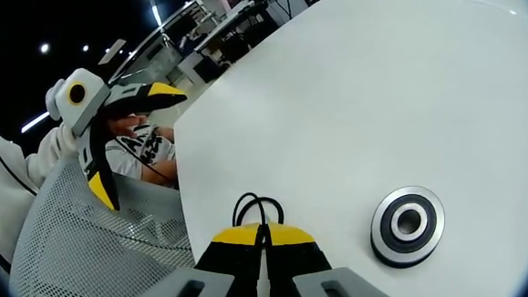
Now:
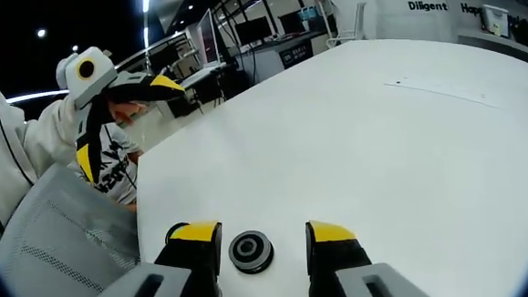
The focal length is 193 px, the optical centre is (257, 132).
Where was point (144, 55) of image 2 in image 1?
[159, 33]
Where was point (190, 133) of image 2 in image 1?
[231, 78]
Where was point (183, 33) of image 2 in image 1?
[194, 1]
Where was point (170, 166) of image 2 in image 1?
[216, 119]
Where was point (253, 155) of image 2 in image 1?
[336, 77]
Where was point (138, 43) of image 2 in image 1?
[149, 23]
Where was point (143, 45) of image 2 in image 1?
[156, 23]
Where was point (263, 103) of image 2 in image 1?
[314, 27]
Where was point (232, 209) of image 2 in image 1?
[339, 158]
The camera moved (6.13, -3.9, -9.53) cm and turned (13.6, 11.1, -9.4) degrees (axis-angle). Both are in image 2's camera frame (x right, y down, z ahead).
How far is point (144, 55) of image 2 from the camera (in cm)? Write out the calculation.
Same point in image 1: (159, 33)
Lens distortion: too large to triangulate
Depth by eye ≈ 467.6 cm
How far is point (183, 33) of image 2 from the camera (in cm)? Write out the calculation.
Same point in image 1: (194, 1)
Lens distortion: too large to triangulate
Depth by eye ≈ 487.7 cm
